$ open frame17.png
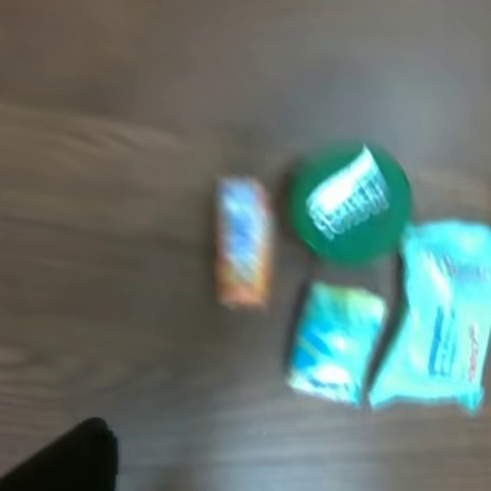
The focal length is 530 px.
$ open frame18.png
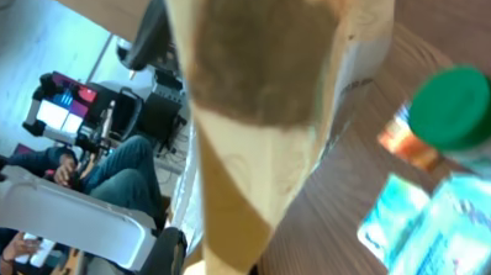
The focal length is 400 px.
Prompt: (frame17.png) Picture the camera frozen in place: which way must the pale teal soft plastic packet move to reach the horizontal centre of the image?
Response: left

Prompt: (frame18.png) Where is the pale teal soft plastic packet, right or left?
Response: right

